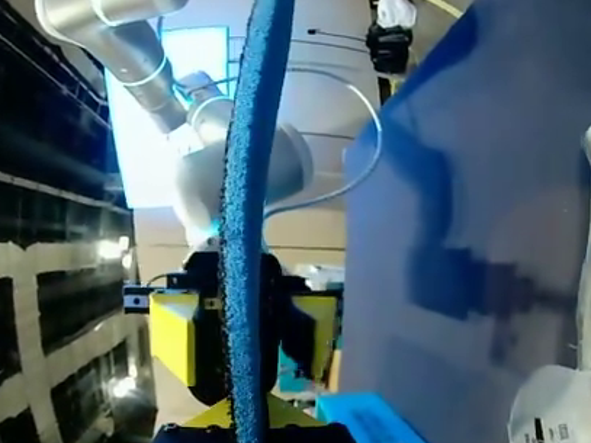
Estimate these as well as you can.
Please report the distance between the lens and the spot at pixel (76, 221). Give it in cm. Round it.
471
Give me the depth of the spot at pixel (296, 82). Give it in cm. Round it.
211
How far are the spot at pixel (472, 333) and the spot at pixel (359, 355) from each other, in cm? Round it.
45
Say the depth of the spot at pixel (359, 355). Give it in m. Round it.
0.73
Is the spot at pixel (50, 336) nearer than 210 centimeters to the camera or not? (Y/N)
N.
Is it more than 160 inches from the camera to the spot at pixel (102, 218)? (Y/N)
Y.
